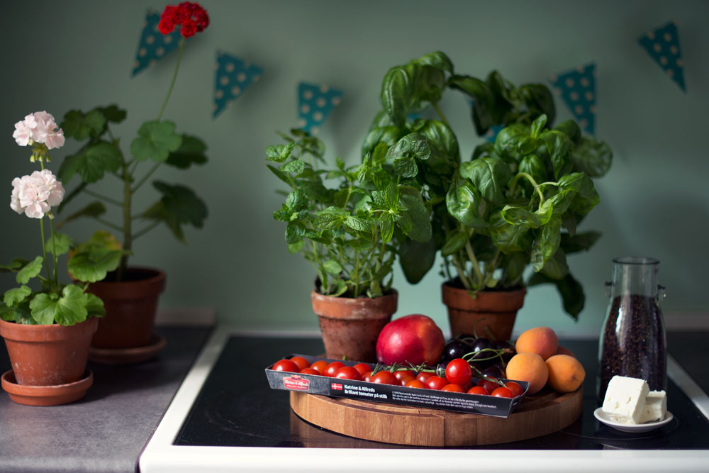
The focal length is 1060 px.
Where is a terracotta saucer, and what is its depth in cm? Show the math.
Location: (127, 353)
Edges: (88, 359), (166, 344)
Apparent size = sqrt((166 - 88)^2 + (359 - 344)^2) = 79 px
True size ≈ 9.7 cm
Distance from the camera = focal length * true size / apparent size = 1060 * 9.7 / 79 = 130.2 cm
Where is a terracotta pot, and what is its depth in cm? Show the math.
Location: (352, 323)
Edges: (320, 328), (391, 318)
Apparent size = sqrt((391 - 320)^2 + (328 - 318)^2) = 72 px
True size ≈ 8.1 cm
Distance from the camera = focal length * true size / apparent size = 1060 * 8.1 / 72 = 119.2 cm
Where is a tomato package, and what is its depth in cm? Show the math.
Location: (391, 386)
Edges: (266, 371), (519, 401)
Apparent size = sqrt((519 - 266)^2 + (401 - 371)^2) = 255 px
True size ≈ 26.0 cm
Distance from the camera = focal length * true size / apparent size = 1060 * 26.0 / 255 = 108.1 cm
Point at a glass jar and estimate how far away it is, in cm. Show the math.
Location: (633, 325)
Edges: (632, 376), (636, 256)
Apparent size = sqrt((636 - 632)^2 + (376 - 256)^2) = 120 px
True size ≈ 13.1 cm
Distance from the camera = focal length * true size / apparent size = 1060 * 13.1 / 120 = 115.7 cm
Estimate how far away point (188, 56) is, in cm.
144.5
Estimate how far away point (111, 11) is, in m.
1.43
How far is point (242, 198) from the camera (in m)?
1.48
